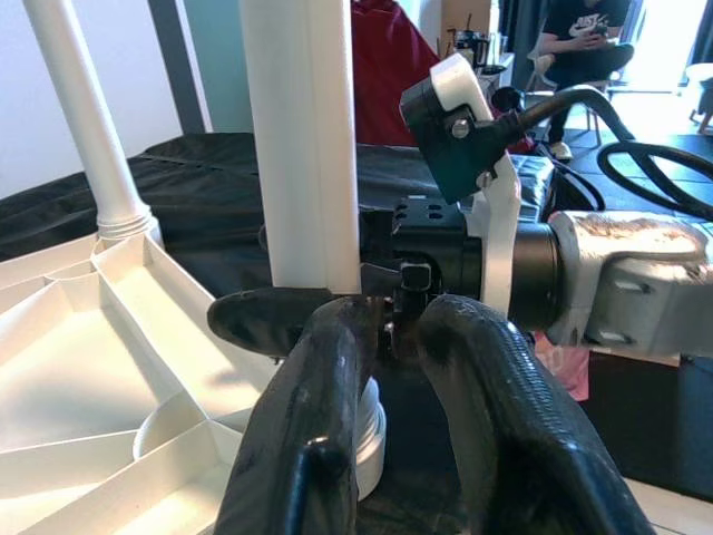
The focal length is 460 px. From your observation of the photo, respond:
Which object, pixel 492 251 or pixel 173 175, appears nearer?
pixel 492 251

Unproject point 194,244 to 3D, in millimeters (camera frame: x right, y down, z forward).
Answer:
(-161, -22, 445)

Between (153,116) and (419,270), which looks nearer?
(419,270)

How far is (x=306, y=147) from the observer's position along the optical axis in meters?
0.140

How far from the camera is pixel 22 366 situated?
0.295 m

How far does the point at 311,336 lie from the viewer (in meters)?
0.076

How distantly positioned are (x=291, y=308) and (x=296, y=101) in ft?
0.225

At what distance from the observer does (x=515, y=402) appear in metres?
0.062

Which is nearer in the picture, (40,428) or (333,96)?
(333,96)

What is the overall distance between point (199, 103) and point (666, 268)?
890 millimetres

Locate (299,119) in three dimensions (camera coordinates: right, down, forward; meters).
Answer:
(-0.018, -0.044, 0.136)

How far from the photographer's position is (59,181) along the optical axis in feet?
1.959

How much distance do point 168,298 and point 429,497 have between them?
0.236 meters

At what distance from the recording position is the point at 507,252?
0.165m

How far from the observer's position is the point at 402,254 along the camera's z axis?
0.174 metres

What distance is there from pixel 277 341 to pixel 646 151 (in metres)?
0.172

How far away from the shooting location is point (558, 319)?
17.5 cm
